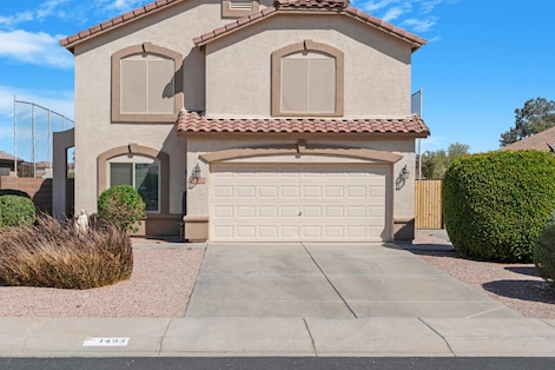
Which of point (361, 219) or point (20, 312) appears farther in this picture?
point (361, 219)

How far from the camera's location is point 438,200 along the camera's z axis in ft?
80.5

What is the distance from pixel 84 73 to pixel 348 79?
26.4ft

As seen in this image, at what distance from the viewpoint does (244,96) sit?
18173 mm

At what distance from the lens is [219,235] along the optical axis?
1780cm

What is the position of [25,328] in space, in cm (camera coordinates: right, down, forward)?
(-330, 187, 800)

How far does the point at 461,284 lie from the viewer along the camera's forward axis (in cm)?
1182

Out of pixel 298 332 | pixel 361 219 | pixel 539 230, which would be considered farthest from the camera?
pixel 361 219

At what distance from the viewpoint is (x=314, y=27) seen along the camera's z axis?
18.3 metres

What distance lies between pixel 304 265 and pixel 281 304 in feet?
12.8

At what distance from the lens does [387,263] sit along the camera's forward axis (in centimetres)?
1419

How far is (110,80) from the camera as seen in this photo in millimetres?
19024

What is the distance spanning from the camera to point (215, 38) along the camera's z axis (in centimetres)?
1786

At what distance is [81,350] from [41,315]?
74.2 inches

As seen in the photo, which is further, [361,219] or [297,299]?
[361,219]

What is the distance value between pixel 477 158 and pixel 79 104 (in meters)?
11.7

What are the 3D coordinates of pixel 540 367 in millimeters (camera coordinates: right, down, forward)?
(2919, 2025, 6994)

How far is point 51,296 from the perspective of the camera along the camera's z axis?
10.1 meters

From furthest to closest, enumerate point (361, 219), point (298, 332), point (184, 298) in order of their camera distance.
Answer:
point (361, 219) → point (184, 298) → point (298, 332)

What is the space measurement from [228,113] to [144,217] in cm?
399

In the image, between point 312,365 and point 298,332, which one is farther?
point 298,332

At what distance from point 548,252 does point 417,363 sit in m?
4.43

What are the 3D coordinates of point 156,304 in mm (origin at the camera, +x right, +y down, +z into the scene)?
(-1896, 1868, 9639)
